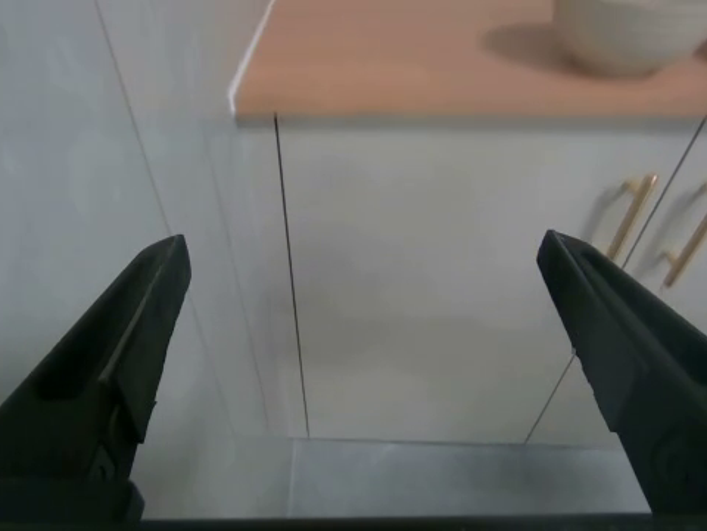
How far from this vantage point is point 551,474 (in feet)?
3.035

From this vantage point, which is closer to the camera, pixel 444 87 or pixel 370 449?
pixel 444 87

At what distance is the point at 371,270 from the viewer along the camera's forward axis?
50.4 cm

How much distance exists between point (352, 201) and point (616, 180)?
23.4cm

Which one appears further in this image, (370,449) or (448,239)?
(370,449)

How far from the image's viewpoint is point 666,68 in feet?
1.318

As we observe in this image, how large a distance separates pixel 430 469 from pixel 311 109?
76.3 centimetres

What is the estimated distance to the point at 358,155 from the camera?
16.26 inches

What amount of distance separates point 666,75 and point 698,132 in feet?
0.175

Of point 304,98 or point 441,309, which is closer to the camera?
point 304,98

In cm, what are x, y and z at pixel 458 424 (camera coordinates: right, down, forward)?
(16.4, 25.0, 75.3)

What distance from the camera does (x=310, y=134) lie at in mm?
402

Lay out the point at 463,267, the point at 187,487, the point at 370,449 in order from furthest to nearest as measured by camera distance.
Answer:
1. the point at 370,449
2. the point at 463,267
3. the point at 187,487

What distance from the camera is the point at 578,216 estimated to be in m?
0.457

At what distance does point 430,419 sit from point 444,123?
1.653 feet

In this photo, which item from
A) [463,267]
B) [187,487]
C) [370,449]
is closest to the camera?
[187,487]

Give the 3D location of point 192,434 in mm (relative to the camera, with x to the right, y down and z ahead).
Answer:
(-125, 130, 358)

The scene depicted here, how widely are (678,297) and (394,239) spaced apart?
1.078 feet

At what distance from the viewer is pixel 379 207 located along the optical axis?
44.9cm

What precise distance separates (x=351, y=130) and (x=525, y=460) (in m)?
0.807

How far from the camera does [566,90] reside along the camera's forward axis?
381 millimetres

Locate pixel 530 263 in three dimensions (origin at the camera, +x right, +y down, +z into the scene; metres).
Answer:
(0.181, -0.002, 0.497)

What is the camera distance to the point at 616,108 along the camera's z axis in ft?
1.250
